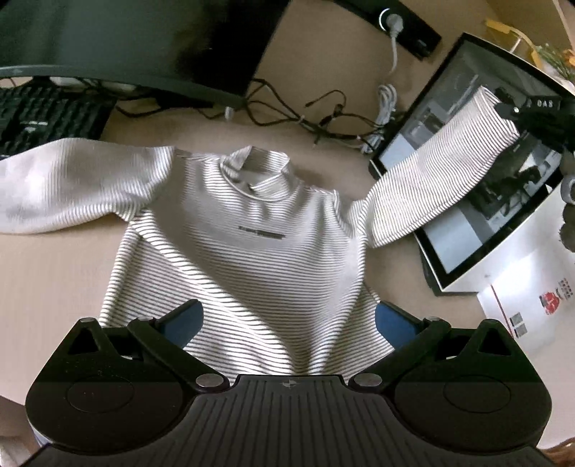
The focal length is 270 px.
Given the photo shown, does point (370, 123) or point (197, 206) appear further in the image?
point (370, 123)

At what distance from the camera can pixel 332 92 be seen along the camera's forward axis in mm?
495

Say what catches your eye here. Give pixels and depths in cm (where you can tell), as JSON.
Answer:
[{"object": "dark monitor", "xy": [125, 43], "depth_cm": 21.2}, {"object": "keyboard", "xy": [46, 115]}, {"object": "white box", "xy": [532, 287]}]

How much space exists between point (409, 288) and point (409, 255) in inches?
3.03

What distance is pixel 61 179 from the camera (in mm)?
201

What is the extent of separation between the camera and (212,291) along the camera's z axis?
0.221 m

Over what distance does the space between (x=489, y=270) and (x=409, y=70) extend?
0.458m

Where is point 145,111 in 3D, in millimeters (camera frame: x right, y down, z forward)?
(-233, -204, 365)

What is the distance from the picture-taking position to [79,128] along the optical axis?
0.756 ft

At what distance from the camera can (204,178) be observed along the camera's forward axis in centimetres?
32.0

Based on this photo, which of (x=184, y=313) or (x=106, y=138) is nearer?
(x=184, y=313)

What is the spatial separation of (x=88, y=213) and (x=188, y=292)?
12.8 cm

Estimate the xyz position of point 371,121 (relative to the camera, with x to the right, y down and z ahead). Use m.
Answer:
(0.196, -0.265, 0.568)

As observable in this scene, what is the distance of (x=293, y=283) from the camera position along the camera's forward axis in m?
0.279

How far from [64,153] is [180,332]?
252 millimetres

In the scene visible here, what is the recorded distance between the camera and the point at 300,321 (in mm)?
250

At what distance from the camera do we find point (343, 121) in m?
0.555

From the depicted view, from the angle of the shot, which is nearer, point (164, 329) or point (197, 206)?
point (164, 329)
